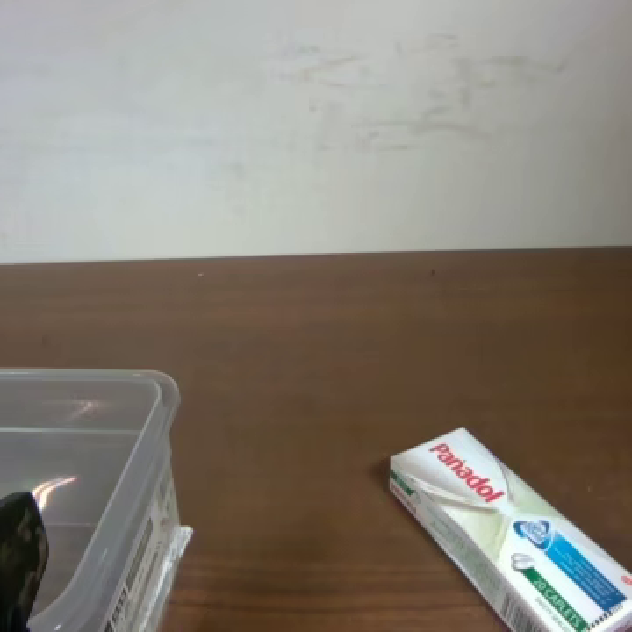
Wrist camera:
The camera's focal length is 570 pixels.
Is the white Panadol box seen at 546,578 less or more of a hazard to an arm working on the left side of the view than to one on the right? less
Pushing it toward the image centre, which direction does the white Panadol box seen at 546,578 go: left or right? left
